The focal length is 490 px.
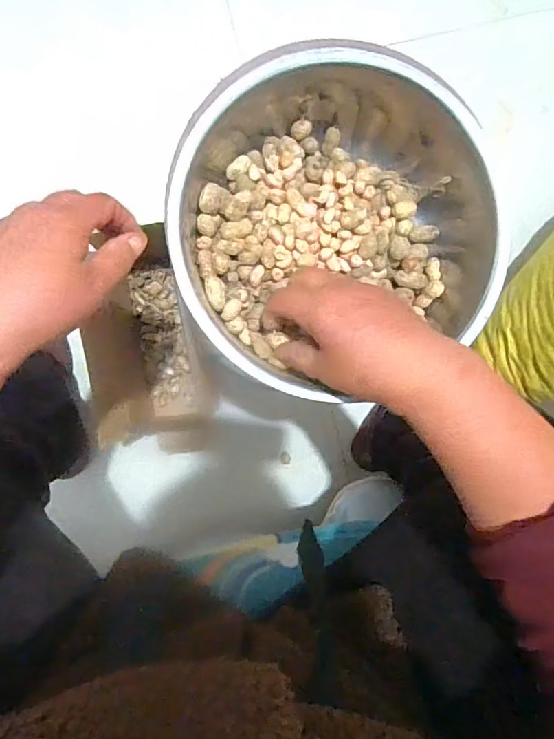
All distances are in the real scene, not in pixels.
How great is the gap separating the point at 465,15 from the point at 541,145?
0.228 meters

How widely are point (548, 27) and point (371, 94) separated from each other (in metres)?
0.542

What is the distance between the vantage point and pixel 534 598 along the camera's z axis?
0.257 m

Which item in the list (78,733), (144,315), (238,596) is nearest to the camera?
(78,733)

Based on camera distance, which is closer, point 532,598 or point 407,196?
point 532,598

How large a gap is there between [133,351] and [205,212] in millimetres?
368

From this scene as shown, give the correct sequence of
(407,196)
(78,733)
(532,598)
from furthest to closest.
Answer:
(407,196)
(532,598)
(78,733)

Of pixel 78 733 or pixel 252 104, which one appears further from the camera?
pixel 252 104

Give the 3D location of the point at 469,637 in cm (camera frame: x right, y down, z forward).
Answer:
(12.7, 17.7, 32.2)

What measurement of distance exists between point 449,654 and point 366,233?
0.315 meters

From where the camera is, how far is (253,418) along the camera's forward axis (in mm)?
745

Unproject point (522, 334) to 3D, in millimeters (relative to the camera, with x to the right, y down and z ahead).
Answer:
(330, -47, 656)

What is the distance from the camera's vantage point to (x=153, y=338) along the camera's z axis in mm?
696

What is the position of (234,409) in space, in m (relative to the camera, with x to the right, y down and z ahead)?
(-0.064, 0.061, 0.744)

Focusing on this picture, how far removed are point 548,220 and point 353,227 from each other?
530 mm

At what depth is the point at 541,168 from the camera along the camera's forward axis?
2.527ft

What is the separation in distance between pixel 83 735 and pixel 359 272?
342 millimetres

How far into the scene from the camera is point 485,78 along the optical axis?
767 mm

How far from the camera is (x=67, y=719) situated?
0.184 m

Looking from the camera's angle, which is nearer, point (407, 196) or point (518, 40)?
point (407, 196)

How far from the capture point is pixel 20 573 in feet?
1.077

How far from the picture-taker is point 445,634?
0.334 metres

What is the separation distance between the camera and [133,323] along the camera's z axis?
27.29 inches
